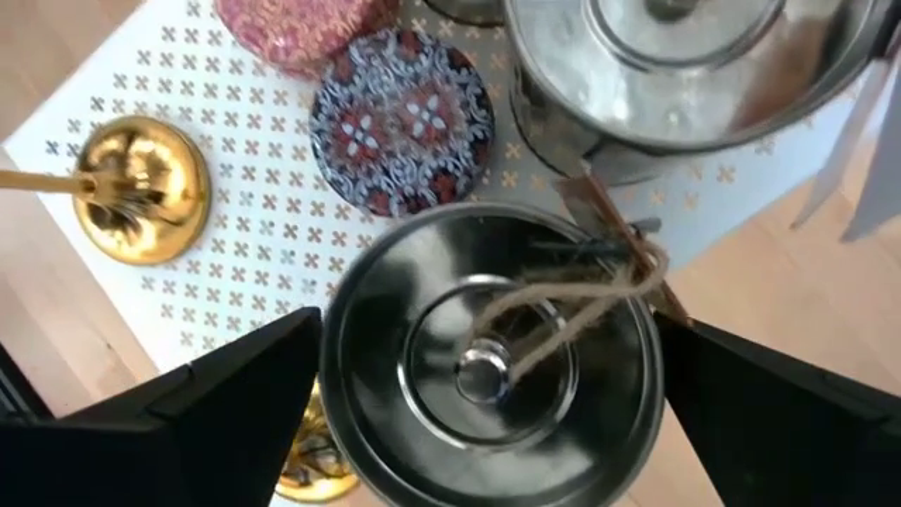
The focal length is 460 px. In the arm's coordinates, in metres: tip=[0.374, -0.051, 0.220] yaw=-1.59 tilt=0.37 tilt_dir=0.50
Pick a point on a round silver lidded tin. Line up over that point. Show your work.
Round silver lidded tin: pixel (490, 352)
Going straight down, the gripper lands at: (492, 328)
Offset right in the picture ≈ 0.002 m
Offset up in the picture ≈ -0.001 m
Picture right, in the arm's axes = (cos(yaw), sin(yaw)) = (cos(-1.59), sin(-1.59)) = (-0.019, -1.000)
Picture up, in the arm's axes = (-sin(yaw), cos(yaw)) = (1.000, -0.019)
Move = offset right × picture right + offset up × picture up = 0.002 × (-0.019, -1.000) + (-0.001) × (1.000, -0.019) = (-0.001, -0.002) m
Goal = tip + move = (0.374, -0.051) + (-0.001, -0.002) = (0.373, -0.053) m
Length of the move = √((-0.001)² + (-0.002)²) = 0.002 m
Already lined up (within 0.02 m)? 0.002 < 0.02, so yes
